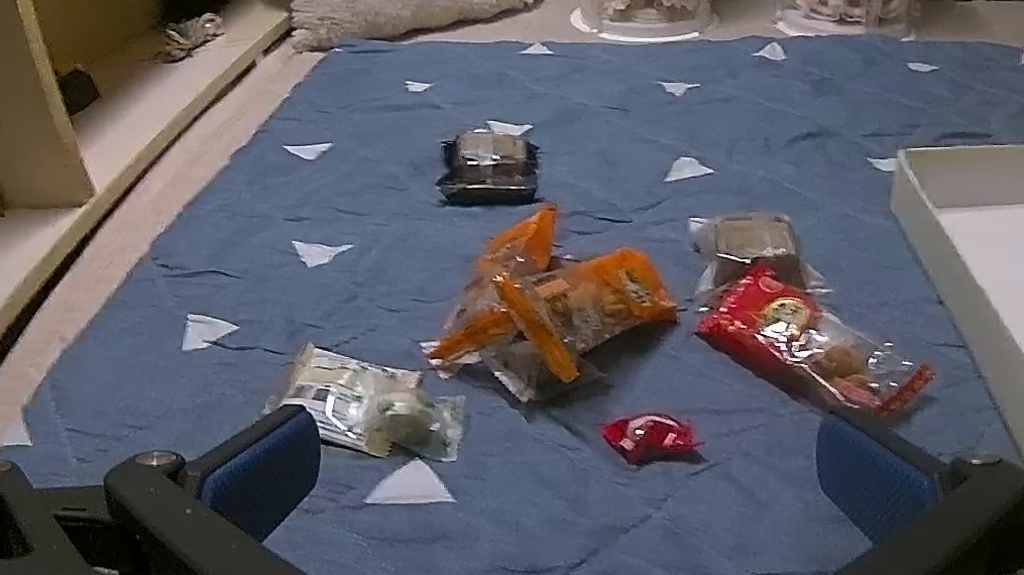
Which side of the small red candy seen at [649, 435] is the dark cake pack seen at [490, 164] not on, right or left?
right
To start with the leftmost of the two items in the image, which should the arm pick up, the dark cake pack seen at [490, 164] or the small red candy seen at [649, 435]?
the dark cake pack
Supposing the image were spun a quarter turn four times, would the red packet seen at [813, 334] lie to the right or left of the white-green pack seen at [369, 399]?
right
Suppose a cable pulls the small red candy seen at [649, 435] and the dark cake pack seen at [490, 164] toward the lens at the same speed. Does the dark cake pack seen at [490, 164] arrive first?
no
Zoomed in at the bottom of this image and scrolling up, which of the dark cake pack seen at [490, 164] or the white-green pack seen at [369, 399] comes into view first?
the white-green pack
